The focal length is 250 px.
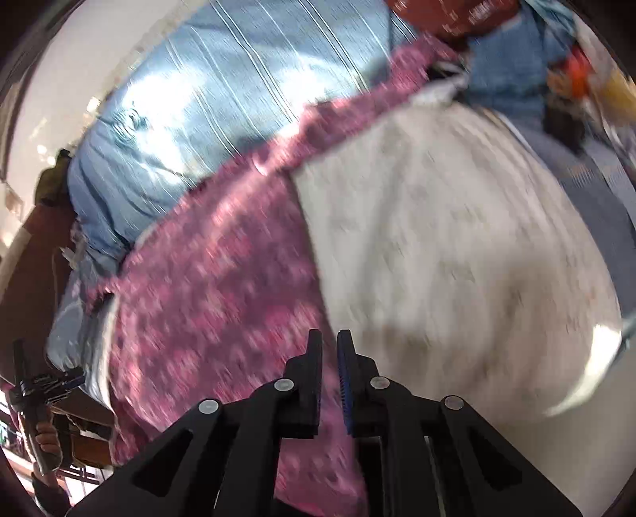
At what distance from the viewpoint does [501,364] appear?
0.11m

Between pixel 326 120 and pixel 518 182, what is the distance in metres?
0.31

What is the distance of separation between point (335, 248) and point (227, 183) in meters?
0.28

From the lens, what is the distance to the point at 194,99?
0.38 m

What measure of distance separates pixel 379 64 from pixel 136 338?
65.7 centimetres

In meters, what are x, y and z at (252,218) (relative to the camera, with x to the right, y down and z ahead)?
(-0.085, -0.065, 0.286)

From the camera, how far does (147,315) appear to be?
0.30 metres

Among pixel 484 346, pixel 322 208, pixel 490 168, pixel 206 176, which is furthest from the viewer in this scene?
pixel 206 176

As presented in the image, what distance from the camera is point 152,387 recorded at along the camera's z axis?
0.23 m

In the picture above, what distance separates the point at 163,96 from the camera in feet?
1.18

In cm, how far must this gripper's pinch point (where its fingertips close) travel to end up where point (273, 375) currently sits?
7.4

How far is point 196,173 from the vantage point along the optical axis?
0.48 metres

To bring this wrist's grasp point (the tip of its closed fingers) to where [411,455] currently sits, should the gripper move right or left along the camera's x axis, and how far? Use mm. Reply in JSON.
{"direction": "right", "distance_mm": 22}

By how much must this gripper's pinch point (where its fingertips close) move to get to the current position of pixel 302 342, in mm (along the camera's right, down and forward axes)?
(-16, 17, 52)

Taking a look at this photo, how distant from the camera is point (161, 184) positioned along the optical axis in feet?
1.61

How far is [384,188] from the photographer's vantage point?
226mm

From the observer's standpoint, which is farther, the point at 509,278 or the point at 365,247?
the point at 365,247

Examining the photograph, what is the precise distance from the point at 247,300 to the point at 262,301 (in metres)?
0.02

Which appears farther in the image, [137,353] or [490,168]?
[137,353]

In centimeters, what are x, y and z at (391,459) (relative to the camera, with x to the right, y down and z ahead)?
(1.8, 4.8, 4.7)

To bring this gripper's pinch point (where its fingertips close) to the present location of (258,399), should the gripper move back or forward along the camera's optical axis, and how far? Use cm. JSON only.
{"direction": "back", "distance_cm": 6.0}

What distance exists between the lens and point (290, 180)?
0.977ft

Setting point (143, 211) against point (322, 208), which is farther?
point (143, 211)

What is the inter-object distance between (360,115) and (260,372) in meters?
0.37

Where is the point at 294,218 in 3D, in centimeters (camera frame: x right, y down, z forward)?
(-2.9, -5.5, 25.2)

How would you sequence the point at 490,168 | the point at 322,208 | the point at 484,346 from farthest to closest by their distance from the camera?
the point at 322,208 > the point at 490,168 > the point at 484,346

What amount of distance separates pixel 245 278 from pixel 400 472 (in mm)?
226
